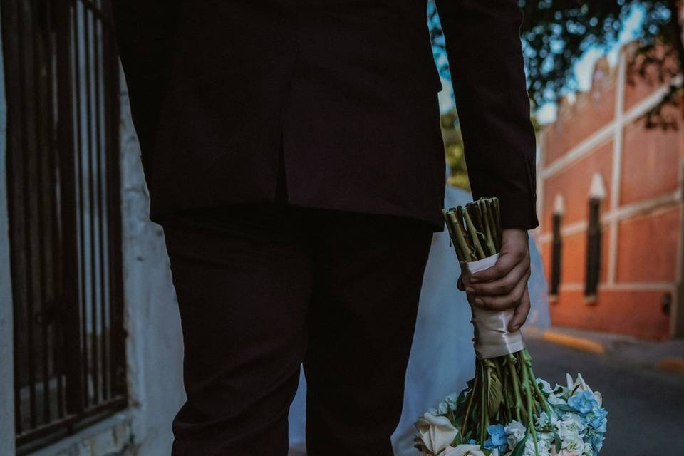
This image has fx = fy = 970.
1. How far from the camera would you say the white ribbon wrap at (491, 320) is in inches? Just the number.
44.6
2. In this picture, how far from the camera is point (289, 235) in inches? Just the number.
41.7
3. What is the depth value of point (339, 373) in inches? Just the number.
46.4
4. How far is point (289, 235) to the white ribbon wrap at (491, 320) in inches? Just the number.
10.4
